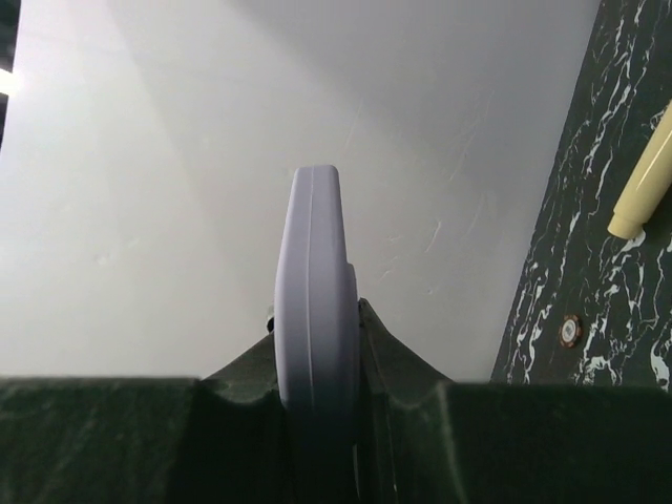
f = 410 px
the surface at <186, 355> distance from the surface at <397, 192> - 0.486 meters
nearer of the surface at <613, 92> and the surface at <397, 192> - the surface at <613, 92>
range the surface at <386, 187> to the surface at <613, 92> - 0.340 meters
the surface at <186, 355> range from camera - 0.763 meters
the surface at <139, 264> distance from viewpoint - 0.751 meters
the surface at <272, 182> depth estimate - 0.721 meters
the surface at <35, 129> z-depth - 0.736 meters
